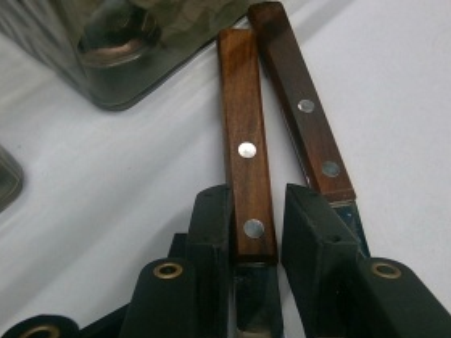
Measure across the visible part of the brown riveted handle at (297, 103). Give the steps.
Actual size ≈ 1.4 cm
Endpoints: (283, 109), (318, 96)
Apparent size = √((318 - 283)² + (109 - 96)²) = 37 px
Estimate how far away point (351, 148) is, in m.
0.130
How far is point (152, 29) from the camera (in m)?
0.120
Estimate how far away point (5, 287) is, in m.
0.105
